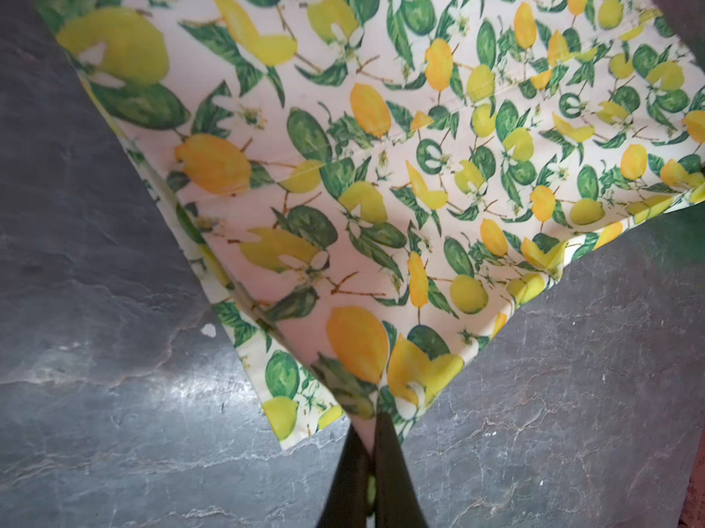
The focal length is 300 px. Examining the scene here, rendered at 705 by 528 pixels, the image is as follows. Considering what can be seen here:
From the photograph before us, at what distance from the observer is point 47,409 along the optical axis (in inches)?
4.91

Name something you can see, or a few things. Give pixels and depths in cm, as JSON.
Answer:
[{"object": "lemon skirt", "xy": [408, 183], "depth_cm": 16.3}]

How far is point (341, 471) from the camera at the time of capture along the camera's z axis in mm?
71

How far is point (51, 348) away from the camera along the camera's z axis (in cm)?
12.3

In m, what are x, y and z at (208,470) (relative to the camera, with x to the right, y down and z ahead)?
(-0.070, 0.095, 0.152)

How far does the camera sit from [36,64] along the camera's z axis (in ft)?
0.368

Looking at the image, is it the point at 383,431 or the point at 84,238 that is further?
the point at 84,238

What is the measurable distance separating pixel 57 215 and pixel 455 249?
0.178 meters

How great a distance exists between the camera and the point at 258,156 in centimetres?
13.4

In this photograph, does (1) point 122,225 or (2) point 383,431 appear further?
(1) point 122,225

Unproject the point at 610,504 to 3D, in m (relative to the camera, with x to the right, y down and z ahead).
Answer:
(0.319, 0.277, 0.348)

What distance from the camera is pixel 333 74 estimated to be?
146 millimetres

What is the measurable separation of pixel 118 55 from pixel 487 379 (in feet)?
0.902

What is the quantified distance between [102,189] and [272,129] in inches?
2.77

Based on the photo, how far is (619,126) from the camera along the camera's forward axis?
20.8 centimetres

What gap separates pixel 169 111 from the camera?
0.122 meters

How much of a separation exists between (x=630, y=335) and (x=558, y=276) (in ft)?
0.792

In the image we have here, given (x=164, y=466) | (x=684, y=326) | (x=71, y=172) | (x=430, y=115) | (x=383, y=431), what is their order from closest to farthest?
1. (x=383, y=431)
2. (x=71, y=172)
3. (x=164, y=466)
4. (x=430, y=115)
5. (x=684, y=326)
